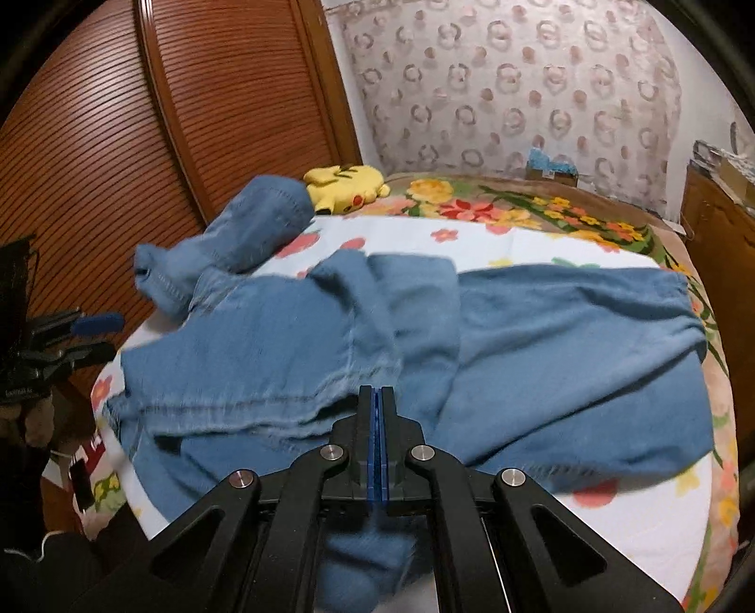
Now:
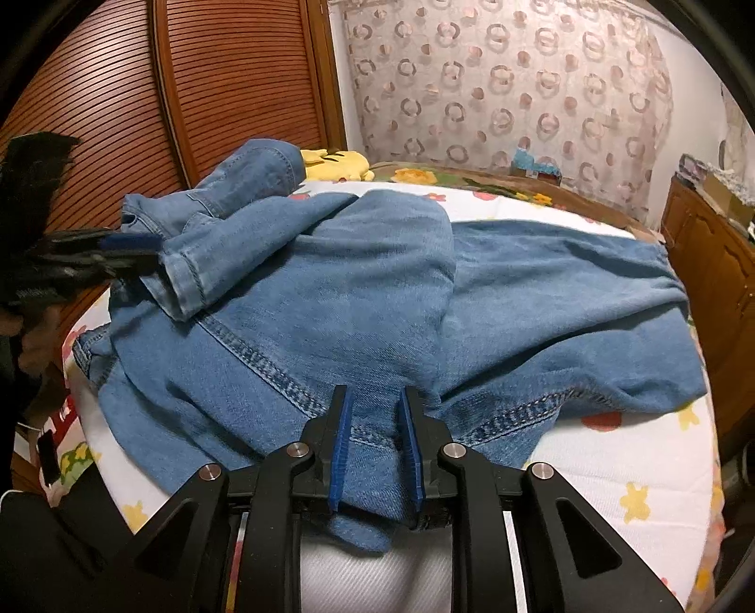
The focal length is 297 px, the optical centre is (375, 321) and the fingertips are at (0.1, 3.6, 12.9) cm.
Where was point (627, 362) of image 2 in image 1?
[630, 431]
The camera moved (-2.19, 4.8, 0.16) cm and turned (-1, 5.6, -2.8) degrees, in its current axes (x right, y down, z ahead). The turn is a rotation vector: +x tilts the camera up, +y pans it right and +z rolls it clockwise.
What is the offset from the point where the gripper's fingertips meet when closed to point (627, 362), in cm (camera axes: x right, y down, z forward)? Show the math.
In image 1: (630, 431)
Lens distortion: too large to triangulate
Depth by eye: about 12.2 cm
Right of the camera: about 14.5 cm
Down from the camera: about 2.3 cm
From the fingertips = (right, down, depth) - fingertips = (14.5, 2.3, 12.2) - (0.1, 3.6, 12.9) = (14.4, -1.3, -0.7) cm
Between the fingers? no
